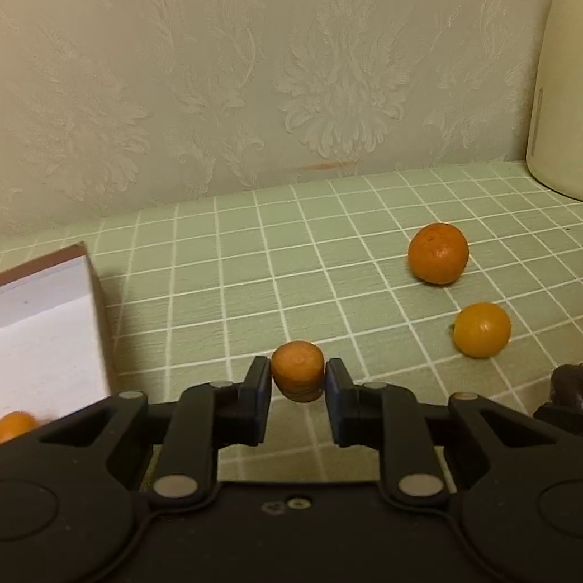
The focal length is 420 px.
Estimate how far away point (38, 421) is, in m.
0.182
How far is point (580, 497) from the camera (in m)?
0.049
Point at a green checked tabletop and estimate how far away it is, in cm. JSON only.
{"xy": [309, 236], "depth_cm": 34.1}
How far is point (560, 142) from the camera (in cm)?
35.9
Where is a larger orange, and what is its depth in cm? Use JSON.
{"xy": [437, 253], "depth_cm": 26.4}
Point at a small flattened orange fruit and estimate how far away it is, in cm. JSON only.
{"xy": [296, 370], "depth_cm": 14.2}
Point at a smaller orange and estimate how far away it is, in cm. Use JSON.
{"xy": [481, 329], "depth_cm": 21.3}
